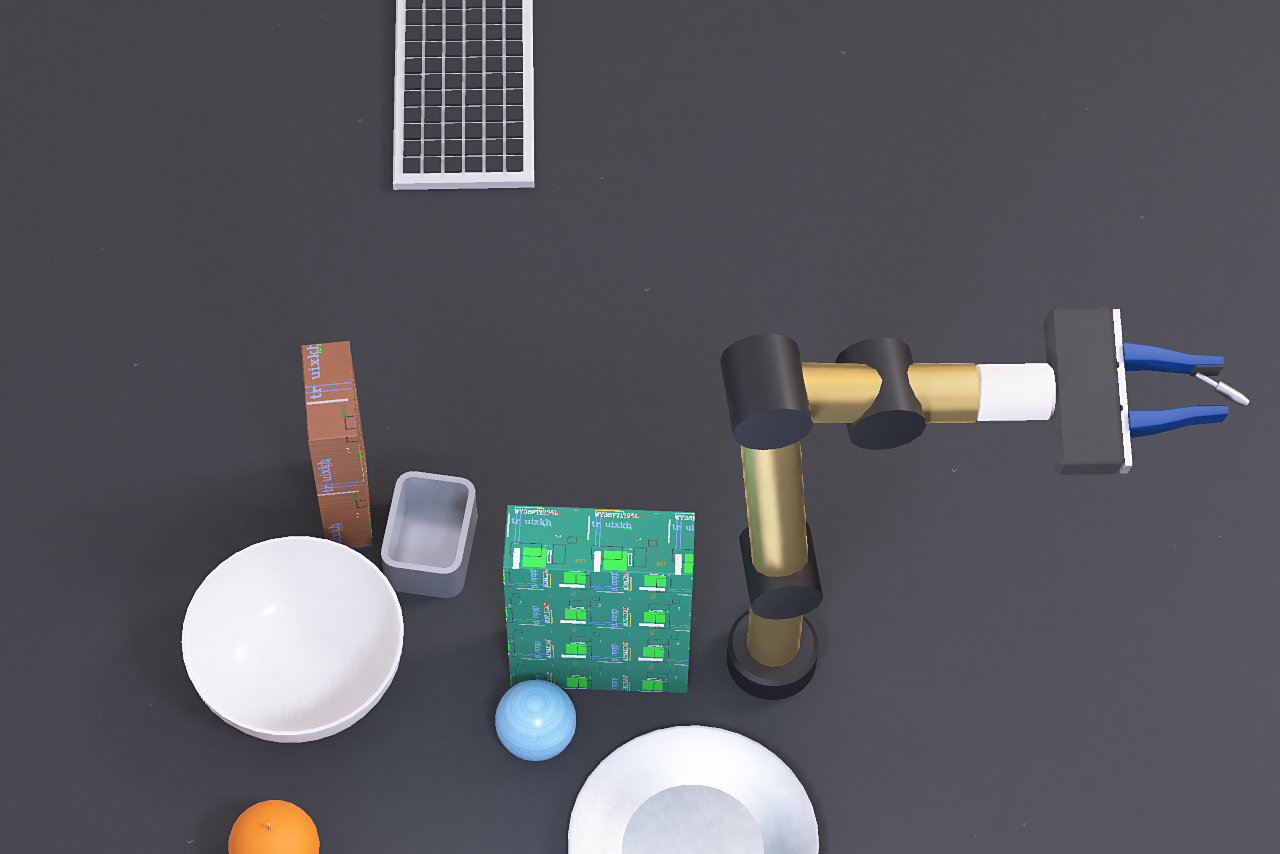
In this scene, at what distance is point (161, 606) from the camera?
2.588m

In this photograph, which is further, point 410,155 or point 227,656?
point 410,155

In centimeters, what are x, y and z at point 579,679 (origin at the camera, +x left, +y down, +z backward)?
(5.0, 21.1, -253.5)

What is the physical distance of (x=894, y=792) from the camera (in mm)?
2507

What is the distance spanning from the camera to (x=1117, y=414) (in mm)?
2241

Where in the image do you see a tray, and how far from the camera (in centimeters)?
(429, 534), 262.2 centimeters

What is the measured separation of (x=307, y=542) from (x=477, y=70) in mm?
547

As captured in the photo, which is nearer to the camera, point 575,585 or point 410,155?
point 575,585

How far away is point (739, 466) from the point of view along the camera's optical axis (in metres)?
2.661

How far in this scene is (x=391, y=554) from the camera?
2590 mm

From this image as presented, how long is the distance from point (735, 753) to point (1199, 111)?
31.64 inches

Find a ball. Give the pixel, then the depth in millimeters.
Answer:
(535, 720), 2467 millimeters

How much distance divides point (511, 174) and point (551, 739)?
23.13 inches

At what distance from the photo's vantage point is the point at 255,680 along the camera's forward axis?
2.549 metres

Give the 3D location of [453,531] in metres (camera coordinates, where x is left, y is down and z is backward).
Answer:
(0.161, 0.090, -2.623)

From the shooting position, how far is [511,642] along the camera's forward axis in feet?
8.137

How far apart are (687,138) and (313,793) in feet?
2.404

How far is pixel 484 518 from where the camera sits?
2.633 m

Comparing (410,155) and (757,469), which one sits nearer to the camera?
(757,469)
